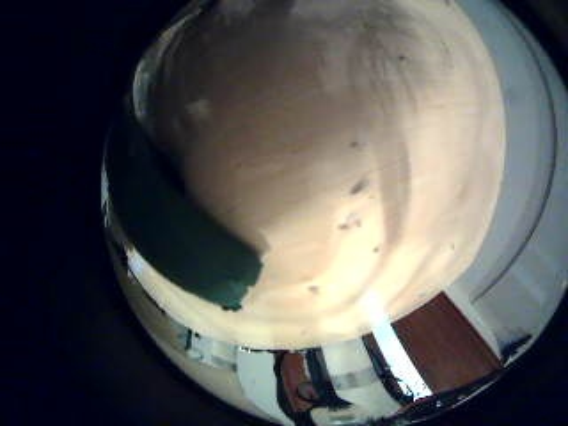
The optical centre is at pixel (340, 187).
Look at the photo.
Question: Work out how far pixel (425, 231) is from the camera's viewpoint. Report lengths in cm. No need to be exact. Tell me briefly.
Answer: Close to 8 cm.

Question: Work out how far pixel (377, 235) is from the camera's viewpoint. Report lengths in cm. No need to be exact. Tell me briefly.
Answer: Close to 6 cm.

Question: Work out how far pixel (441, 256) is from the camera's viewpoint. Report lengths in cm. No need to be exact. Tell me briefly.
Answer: Close to 10 cm.

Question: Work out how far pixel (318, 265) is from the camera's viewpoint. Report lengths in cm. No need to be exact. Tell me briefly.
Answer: Close to 6 cm.

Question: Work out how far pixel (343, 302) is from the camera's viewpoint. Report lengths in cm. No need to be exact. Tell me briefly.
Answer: Close to 8 cm.

